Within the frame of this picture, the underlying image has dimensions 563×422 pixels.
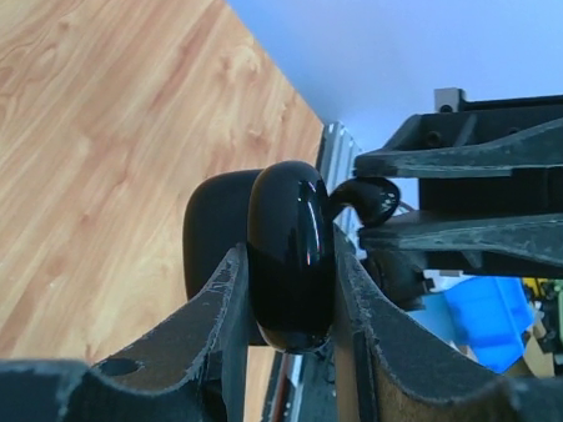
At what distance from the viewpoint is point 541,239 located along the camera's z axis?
0.170 metres

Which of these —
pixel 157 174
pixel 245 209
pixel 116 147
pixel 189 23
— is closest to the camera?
pixel 245 209

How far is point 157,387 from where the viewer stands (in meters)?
0.064

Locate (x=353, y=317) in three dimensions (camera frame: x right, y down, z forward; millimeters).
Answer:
(13, 19, 99)

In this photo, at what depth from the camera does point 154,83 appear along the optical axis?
569 mm

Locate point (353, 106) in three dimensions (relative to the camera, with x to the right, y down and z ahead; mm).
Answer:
(119, -172, 881)

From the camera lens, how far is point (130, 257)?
1.577 feet

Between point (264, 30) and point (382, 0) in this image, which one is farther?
point (264, 30)

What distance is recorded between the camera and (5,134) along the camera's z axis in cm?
41.7

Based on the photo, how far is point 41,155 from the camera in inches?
17.24

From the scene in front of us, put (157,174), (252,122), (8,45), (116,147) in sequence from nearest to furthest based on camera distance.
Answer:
(8,45), (116,147), (157,174), (252,122)

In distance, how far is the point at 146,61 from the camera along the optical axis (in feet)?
1.865

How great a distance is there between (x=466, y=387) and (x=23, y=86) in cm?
45.9

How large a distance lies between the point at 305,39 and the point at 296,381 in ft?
1.588

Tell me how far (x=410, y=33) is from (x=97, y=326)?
0.582 metres

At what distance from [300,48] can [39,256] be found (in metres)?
0.532

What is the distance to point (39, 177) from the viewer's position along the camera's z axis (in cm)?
43.0

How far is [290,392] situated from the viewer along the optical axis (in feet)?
1.989

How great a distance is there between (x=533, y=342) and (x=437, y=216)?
3870mm

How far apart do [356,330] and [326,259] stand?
0.153ft

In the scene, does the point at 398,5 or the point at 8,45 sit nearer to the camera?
the point at 8,45

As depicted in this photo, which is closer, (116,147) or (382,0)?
(116,147)

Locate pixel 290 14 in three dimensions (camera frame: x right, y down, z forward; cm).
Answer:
(1.3, -28.4, 77.0)
